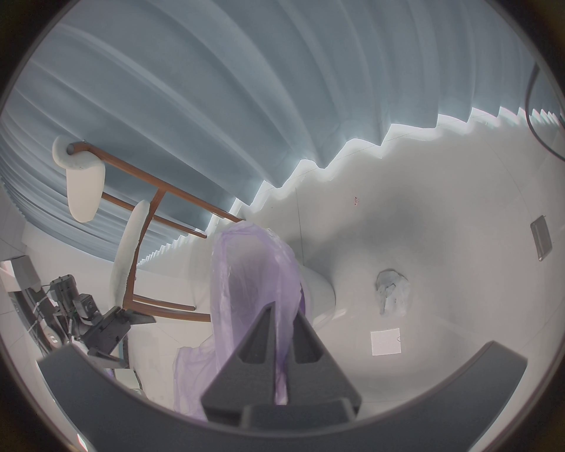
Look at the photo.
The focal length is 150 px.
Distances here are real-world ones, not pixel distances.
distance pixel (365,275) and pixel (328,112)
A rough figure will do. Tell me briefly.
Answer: Close to 525 millimetres.
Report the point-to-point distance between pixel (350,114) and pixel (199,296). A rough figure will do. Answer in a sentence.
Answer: I get 1080 millimetres.
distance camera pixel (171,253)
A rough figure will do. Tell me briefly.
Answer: Depth: 1114 millimetres.
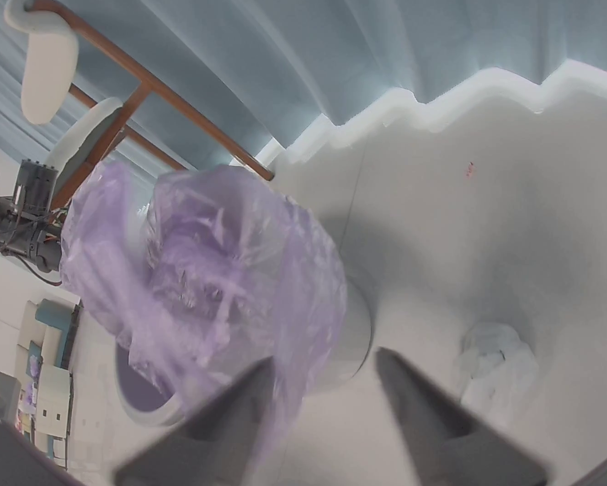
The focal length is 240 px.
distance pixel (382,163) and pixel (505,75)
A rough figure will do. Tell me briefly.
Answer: Close to 341 millimetres.
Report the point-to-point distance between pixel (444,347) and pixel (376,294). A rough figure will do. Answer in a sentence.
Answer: I get 126 millimetres.
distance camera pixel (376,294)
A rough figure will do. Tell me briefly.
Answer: Depth: 345 millimetres.
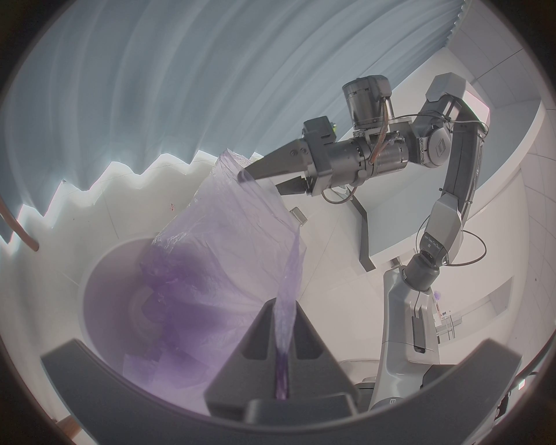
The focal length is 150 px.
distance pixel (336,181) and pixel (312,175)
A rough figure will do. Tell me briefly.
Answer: Close to 40 millimetres.
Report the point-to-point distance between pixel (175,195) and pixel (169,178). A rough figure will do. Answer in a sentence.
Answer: I get 92 millimetres.
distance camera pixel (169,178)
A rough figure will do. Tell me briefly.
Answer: Depth: 508 millimetres.
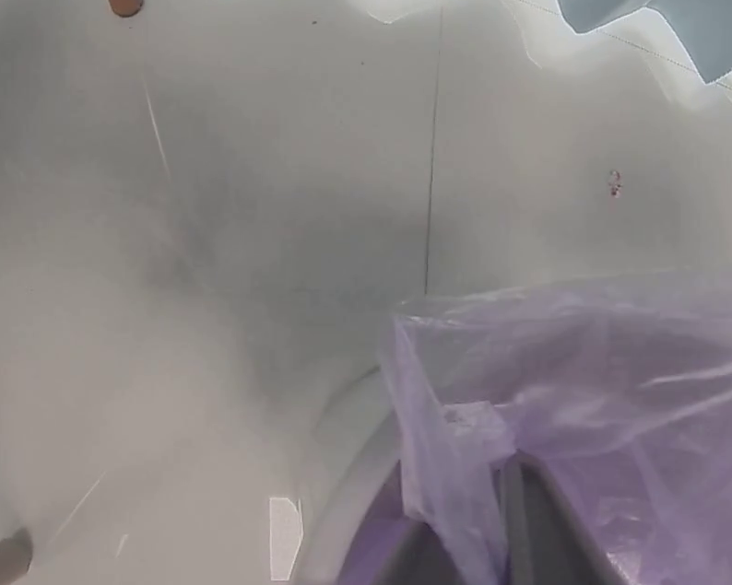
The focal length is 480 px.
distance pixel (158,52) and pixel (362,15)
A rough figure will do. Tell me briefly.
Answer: Close to 186 millimetres.
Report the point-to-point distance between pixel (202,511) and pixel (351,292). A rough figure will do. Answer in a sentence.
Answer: I get 192 millimetres.
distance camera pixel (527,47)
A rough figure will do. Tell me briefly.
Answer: Depth: 442 millimetres.
